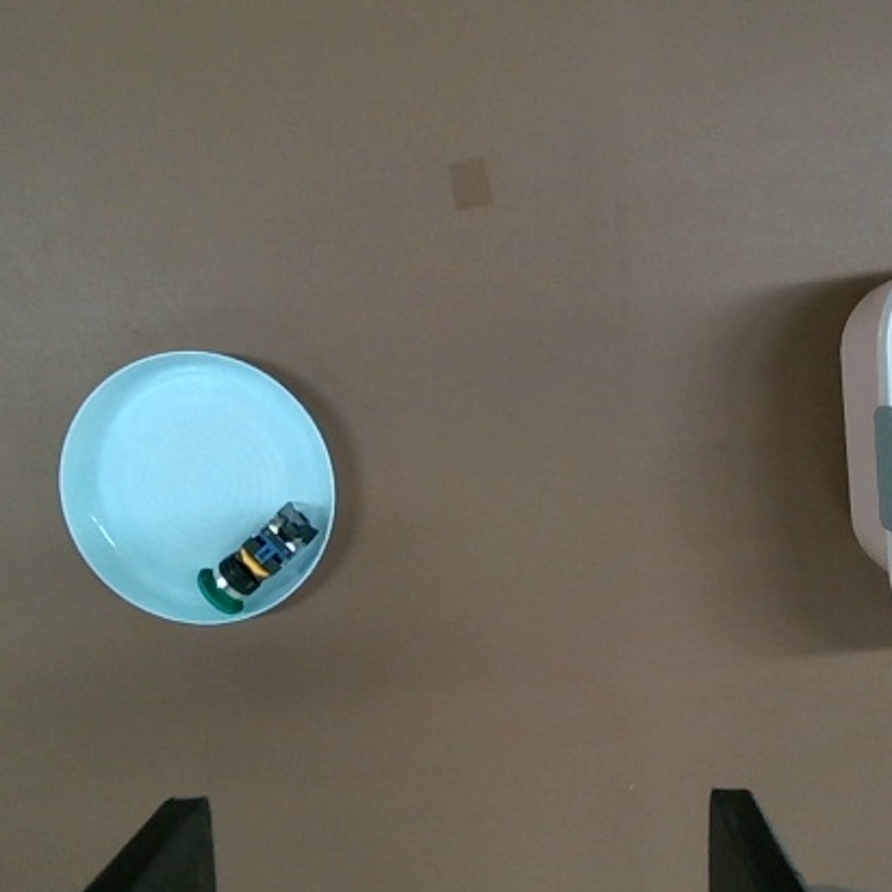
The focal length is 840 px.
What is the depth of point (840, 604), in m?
0.584
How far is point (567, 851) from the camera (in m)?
0.617
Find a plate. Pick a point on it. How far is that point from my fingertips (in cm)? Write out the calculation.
Where the fingertips would meet: pixel (466, 809), depth ≈ 16.4 cm
Plate: pixel (192, 443), depth ≈ 56.7 cm
Forward = object depth − fingertip depth = 56.7 − 16.4 = 40.3 cm
Right of the fingertips ≈ -21.0 cm
Down from the fingertips ≈ -9.4 cm
Total distance = √(forward² + right² + down²) = √(40.3² + (-21.0)² + (-9.4)²) = 46.4 cm
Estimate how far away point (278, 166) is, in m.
0.539
